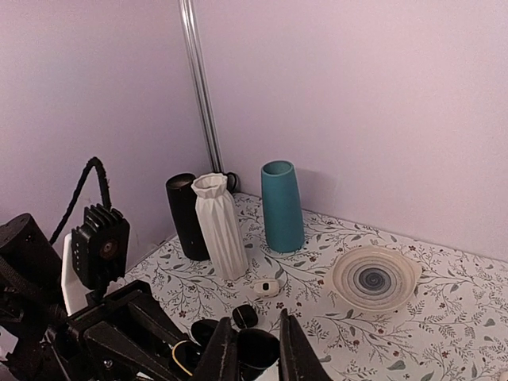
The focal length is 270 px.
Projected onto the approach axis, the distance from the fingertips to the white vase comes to 0.38 m.
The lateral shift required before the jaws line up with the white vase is 0.07 m to the left.
